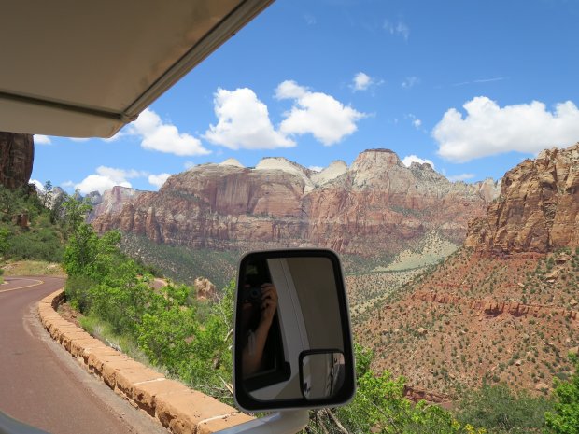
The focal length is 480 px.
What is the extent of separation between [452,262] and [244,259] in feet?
227

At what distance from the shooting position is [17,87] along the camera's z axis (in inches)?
66.0

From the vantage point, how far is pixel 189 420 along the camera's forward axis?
11.9 ft

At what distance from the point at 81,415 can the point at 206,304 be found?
16846mm

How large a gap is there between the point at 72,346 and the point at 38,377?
4.65 feet

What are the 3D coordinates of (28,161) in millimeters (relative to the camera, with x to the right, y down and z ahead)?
(-25774, -5441, 47844)

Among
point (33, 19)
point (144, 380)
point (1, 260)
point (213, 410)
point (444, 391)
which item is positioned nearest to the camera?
point (33, 19)

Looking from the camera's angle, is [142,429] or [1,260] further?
[1,260]

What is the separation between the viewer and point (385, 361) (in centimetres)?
4700

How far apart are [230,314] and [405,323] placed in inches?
1812

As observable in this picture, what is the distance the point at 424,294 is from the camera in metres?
60.6

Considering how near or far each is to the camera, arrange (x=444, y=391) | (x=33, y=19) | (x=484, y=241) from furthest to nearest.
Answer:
(x=484, y=241)
(x=444, y=391)
(x=33, y=19)

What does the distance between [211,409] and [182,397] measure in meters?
0.55

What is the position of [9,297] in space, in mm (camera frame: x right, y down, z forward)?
(-10192, 2927, 17656)

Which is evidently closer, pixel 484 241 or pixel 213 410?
pixel 213 410

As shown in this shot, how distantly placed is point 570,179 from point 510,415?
4473 centimetres

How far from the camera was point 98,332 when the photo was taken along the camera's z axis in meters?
10.3

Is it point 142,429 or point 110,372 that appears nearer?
point 142,429

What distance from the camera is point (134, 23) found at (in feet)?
4.22

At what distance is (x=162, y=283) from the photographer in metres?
37.0

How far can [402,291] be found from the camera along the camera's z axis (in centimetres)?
6481

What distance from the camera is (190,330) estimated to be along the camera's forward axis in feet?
40.5

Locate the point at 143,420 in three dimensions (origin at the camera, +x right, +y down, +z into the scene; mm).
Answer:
(-1374, 1914, 4555)
